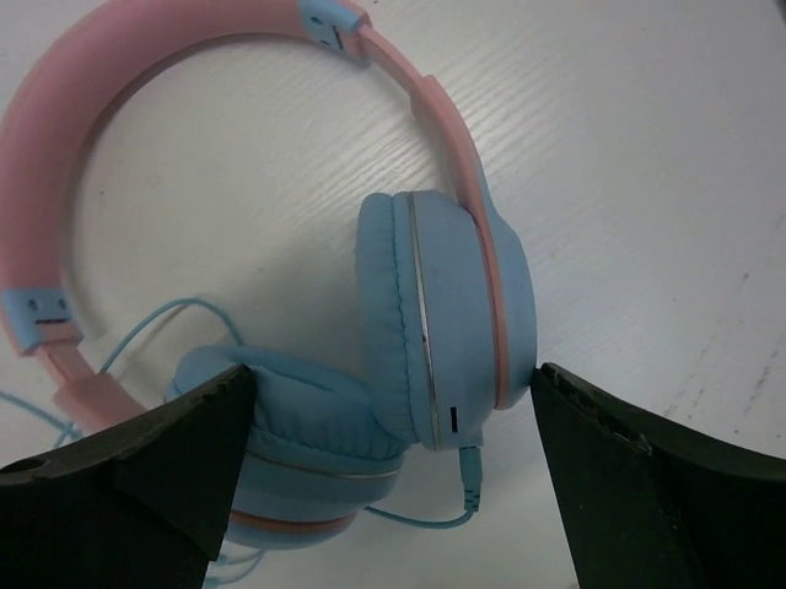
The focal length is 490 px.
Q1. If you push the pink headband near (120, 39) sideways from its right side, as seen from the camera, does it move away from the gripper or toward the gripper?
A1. away from the gripper

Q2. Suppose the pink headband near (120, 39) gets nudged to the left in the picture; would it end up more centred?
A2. no

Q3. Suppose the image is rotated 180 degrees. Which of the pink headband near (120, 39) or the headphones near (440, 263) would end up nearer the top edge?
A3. the headphones

